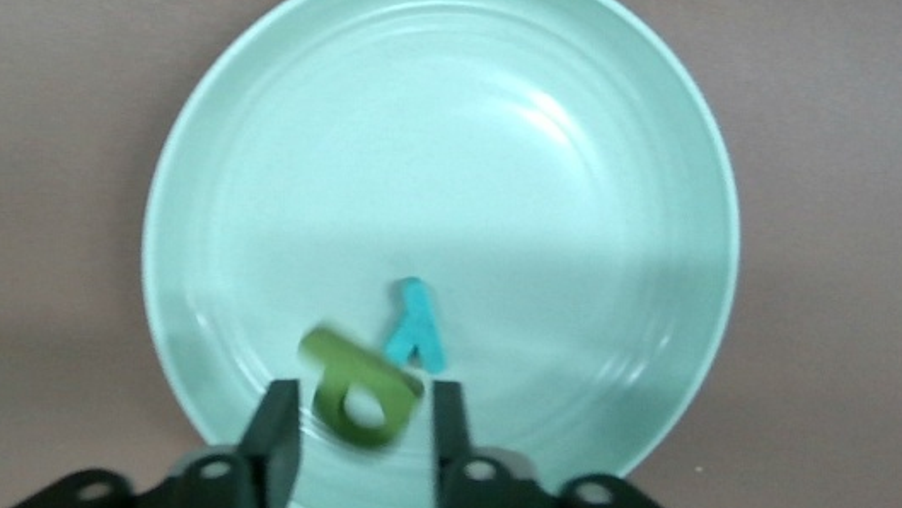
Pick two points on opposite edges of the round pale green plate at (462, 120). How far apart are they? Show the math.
Actual size: about 19.5 cm
Opposite edges: (154, 335), (720, 141)
Size in pixels = sqrt((720 - 154)^2 + (335 - 141)^2) = 598 px
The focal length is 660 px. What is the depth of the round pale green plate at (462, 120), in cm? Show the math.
Distance from the camera = focal length * actual size / size in pixels = 660 * 19.5 / 598 = 21.5 cm
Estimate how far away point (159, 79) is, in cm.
22.3
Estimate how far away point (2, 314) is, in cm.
22.4
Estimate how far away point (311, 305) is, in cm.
23.0
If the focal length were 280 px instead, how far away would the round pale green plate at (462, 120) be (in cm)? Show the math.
Distance from the camera = focal length * actual size / size in pixels = 280 * 19.5 / 598 = 9.1 cm
